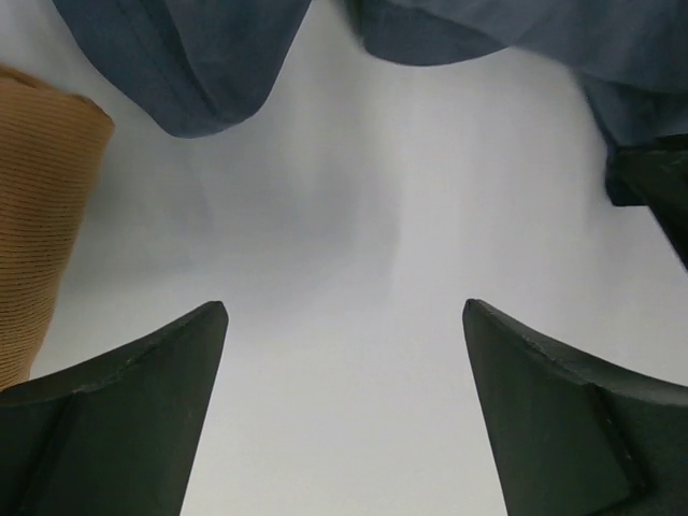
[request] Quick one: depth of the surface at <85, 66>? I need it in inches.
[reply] Around 5.2 inches.
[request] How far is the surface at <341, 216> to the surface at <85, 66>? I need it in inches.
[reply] I'd say 4.1 inches.
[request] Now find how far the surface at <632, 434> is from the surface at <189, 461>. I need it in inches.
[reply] approx 4.2 inches
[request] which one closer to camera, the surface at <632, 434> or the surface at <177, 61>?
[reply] Should be the surface at <632, 434>.
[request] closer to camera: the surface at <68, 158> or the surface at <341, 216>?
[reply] That would be the surface at <68, 158>.
